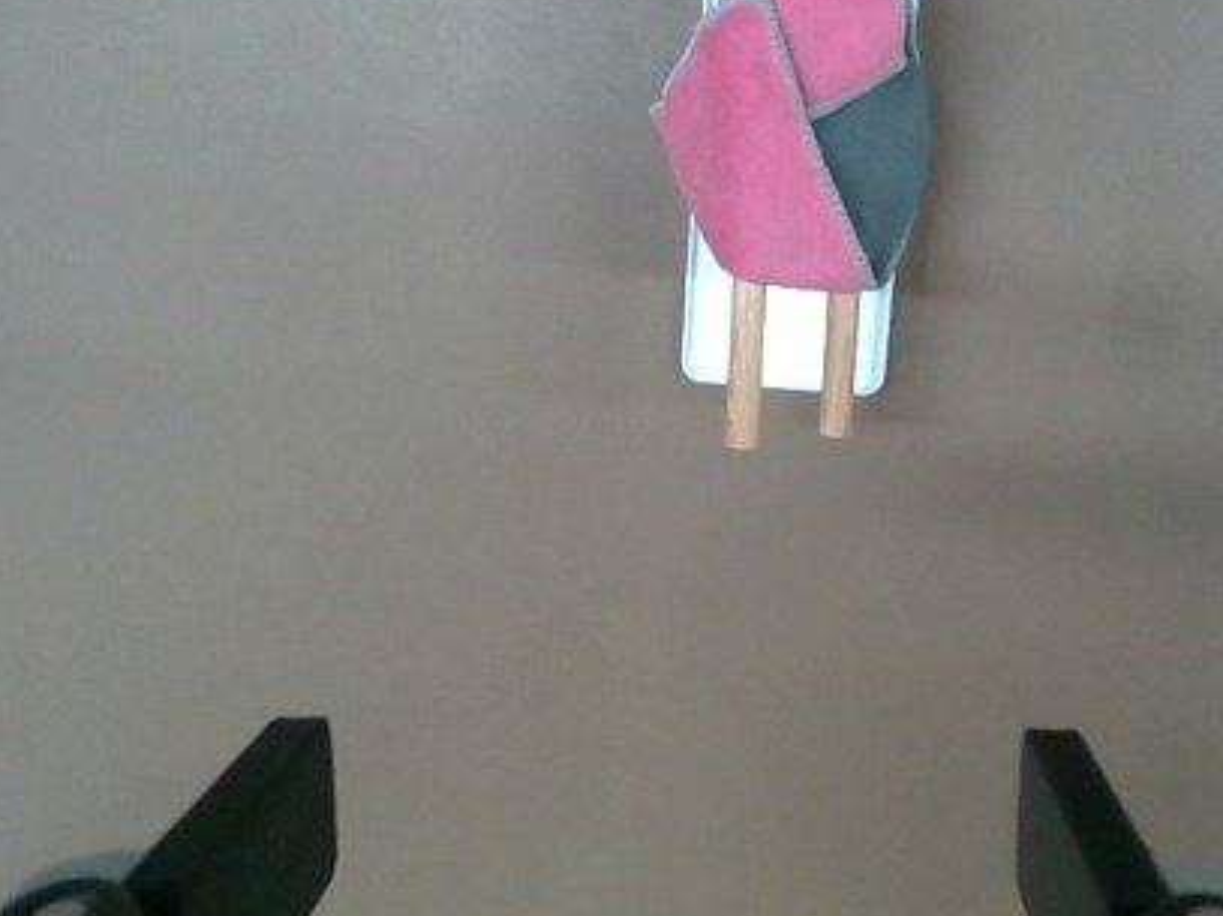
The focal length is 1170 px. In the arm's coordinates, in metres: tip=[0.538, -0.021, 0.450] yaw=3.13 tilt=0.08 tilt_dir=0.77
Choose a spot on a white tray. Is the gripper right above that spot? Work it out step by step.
White tray: at (788, 361)
Going straight down, the gripper lands at: (786, 351)
Error right in the picture ≈ 0.001 m
Error up in the picture ≈ -0.006 m
Picture right, in the arm's axes = (cos(yaw), sin(yaw)) = (cos(3.13), sin(3.13)) = (-1.000, 0.012)
Picture up, in the arm's axes = (-sin(yaw), cos(yaw)) = (-0.012, -1.000)
Move = error right × picture right + error up × picture up = 0.001 × (-1.000, 0.012) + (-0.006) × (-0.012, -1.000) = (-0.001, 0.006) m
New position = tip + move = (0.538, -0.021) + (-0.001, 0.006) = (0.537, -0.015) m
Distance to move = √((-0.001)² + 0.006²) = 0.006 m
Lined up (within 0.02 m)? 0.006 < 0.02, so yes
